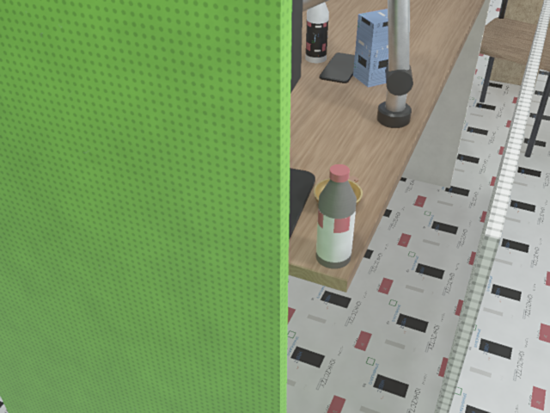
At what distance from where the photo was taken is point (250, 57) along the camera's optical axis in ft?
1.504

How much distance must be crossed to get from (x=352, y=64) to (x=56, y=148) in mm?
1111

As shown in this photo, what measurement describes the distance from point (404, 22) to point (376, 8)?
77.1cm

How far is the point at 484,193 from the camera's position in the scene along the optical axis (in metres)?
2.623

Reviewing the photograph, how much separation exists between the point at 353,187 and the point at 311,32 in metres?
0.602

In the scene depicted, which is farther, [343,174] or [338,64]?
[338,64]

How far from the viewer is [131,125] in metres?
0.551

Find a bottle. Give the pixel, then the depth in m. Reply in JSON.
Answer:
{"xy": [336, 219], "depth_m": 0.935}

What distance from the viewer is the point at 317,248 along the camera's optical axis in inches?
39.33

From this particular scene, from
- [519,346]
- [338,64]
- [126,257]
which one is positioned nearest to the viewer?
[126,257]

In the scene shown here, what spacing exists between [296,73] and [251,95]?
763 mm

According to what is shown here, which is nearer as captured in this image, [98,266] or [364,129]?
[98,266]

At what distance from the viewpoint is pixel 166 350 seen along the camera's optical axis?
0.751m

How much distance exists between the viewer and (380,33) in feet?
4.695

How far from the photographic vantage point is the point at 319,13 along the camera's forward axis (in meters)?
1.541

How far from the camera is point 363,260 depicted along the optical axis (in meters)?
2.294

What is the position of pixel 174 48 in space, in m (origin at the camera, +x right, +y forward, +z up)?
(-0.080, 0.483, 0.125)

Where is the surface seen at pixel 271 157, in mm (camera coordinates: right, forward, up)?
(-3, 506, 41)

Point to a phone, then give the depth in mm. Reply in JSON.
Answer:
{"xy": [339, 68], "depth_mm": 1576}

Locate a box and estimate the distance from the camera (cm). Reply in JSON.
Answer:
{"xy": [371, 48], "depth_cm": 144.5}
